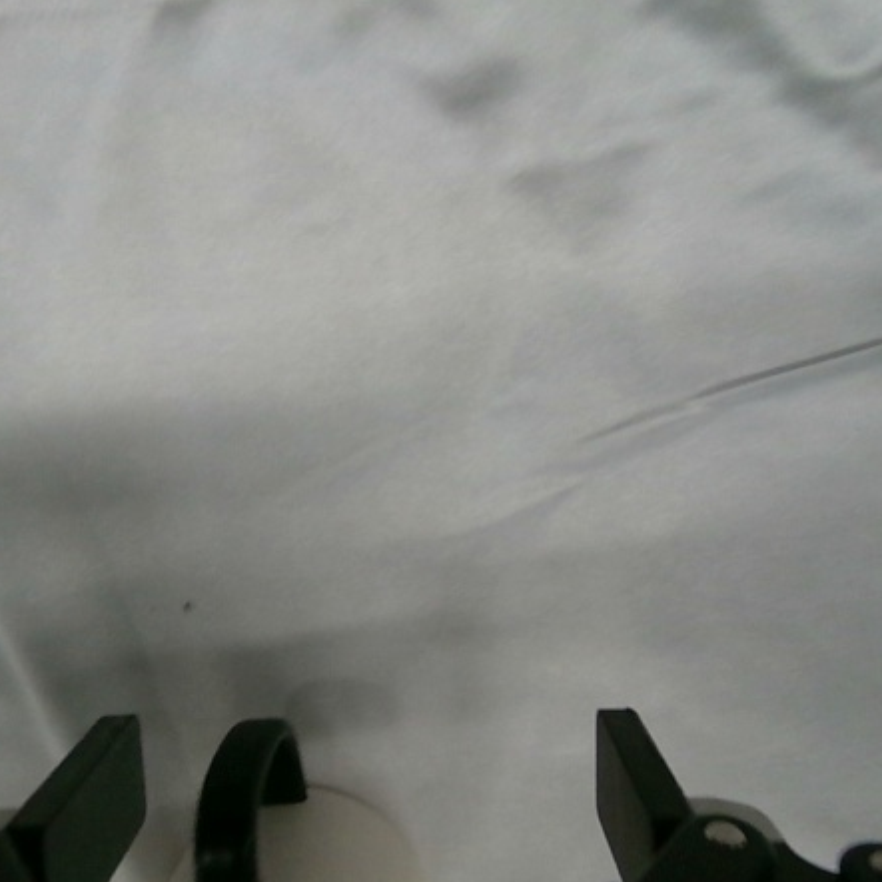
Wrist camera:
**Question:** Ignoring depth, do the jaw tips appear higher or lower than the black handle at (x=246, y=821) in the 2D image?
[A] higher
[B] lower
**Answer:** A

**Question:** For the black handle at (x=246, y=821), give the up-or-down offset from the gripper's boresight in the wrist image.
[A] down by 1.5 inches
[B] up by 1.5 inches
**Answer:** A

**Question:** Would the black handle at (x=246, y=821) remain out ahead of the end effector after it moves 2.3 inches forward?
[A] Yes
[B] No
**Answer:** B

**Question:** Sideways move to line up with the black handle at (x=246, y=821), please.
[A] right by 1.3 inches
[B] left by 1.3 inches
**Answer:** B

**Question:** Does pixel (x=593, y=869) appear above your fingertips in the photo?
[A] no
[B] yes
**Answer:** A

